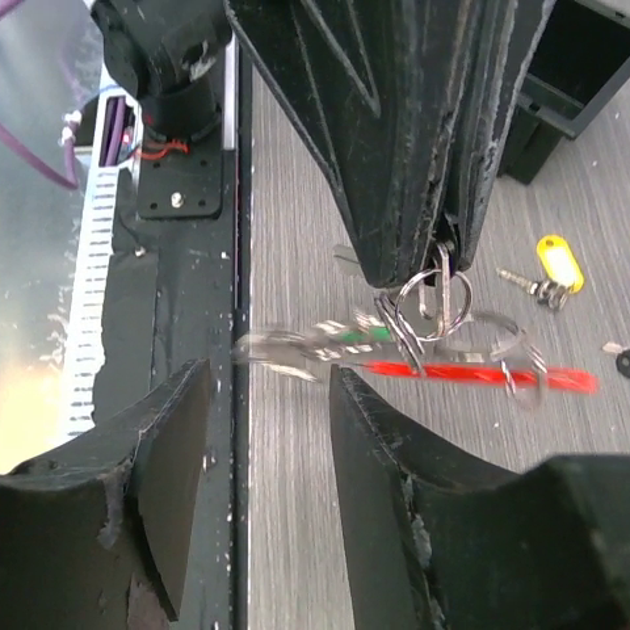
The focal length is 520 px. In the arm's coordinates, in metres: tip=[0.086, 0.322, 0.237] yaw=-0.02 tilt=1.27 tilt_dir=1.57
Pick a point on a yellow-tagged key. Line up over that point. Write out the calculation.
Yellow-tagged key: pixel (555, 255)
Spot straight below the gripper: (289, 464)
Gap right in the picture: about 0.204 m
Gap up in the picture: about 0.152 m
Picture right, in the arm's axes = (cos(yaw), sin(yaw)) = (cos(-0.02), sin(-0.02)) = (1.000, -0.020)
Picture up, in the arm's axes = (-sin(yaw), cos(yaw)) = (0.020, 1.000)
Move = gap right * picture right + gap up * picture up = 0.204 * (1.000, -0.020) + 0.152 * (0.020, 1.000) = (0.207, 0.148) m
Target = tip + move = (0.086, 0.322) + (0.207, 0.148) = (0.293, 0.470) m
Distance to move = sqrt(0.207^2 + 0.148^2) = 0.254 m
Lined up before moving (within 0.02 m)? 0.254 >= 0.02, so no
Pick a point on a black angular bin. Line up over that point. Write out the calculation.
Black angular bin: pixel (591, 49)
Spot straight below the gripper: (289, 464)
Gap right in the picture: about 0.240 m
Gap up in the picture: about 0.306 m
Picture right, in the arm's axes = (cos(yaw), sin(yaw)) = (cos(-0.02), sin(-0.02)) = (1.000, -0.020)
Picture up, in the arm's axes = (-sin(yaw), cos(yaw)) = (0.020, 1.000)
Move = gap right * picture right + gap up * picture up = 0.240 * (1.000, -0.020) + 0.306 * (0.020, 1.000) = (0.246, 0.301) m
Target = tip + move = (0.086, 0.322) + (0.246, 0.301) = (0.332, 0.623) m
Distance to move = sqrt(0.246^2 + 0.301^2) = 0.389 m
Lined up before moving (within 0.02 m)? 0.389 >= 0.02, so no
